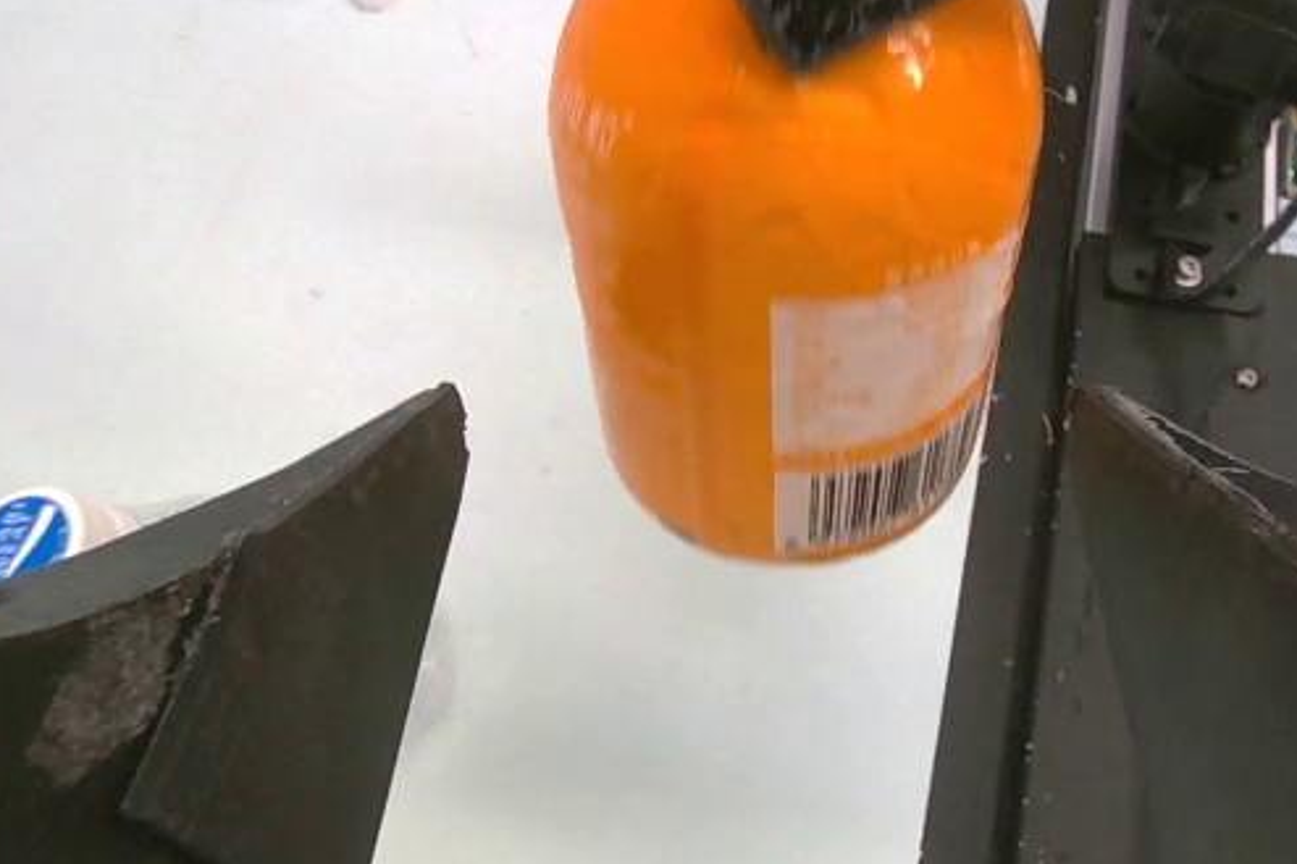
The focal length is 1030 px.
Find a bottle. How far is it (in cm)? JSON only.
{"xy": [794, 242], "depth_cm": 11.0}
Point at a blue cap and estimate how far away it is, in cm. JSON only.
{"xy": [35, 531], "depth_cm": 22.9}
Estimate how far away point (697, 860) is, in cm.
38.2
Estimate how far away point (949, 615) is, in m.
0.42
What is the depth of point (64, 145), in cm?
54.0
